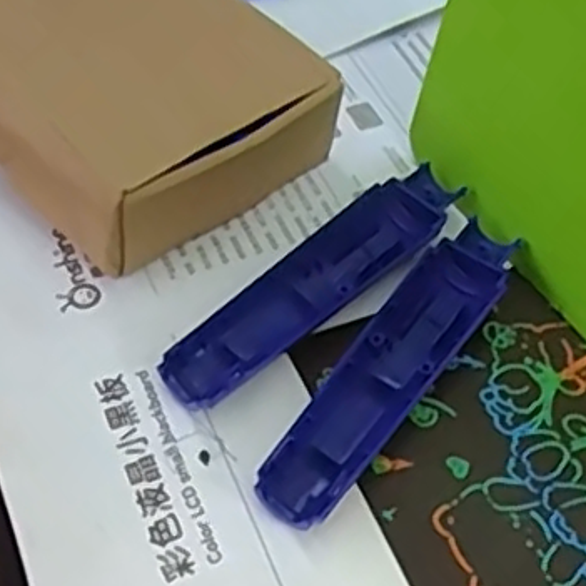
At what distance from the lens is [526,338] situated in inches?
16.44

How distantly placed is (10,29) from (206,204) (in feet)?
0.379

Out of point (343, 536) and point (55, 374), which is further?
point (55, 374)

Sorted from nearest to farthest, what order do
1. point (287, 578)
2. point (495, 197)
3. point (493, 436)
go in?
point (287, 578) → point (493, 436) → point (495, 197)

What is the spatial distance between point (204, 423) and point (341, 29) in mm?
261

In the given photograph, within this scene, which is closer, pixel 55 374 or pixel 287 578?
pixel 287 578

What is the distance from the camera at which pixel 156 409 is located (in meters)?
0.387

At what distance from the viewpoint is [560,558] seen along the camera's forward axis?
35.8 centimetres

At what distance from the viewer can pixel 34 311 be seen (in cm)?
41.6

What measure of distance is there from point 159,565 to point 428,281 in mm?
168

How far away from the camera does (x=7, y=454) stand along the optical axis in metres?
0.379

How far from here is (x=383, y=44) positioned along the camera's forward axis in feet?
1.741

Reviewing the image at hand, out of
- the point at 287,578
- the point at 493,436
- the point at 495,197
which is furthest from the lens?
the point at 495,197

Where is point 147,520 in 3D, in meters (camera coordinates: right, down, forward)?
(-0.055, 0.086, 0.358)

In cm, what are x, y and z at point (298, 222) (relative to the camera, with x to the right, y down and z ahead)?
(0.2, -3.4, 45.6)

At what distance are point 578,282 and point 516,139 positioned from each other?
0.230ft

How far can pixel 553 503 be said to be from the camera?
371 mm

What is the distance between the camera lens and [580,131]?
39.6 centimetres

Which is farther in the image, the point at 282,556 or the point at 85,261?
the point at 85,261

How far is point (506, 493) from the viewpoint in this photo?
37.3 cm

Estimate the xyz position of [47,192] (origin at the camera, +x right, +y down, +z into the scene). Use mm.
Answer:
(-112, -46, 431)

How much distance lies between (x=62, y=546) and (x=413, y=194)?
0.723 feet

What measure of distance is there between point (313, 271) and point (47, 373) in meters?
0.123
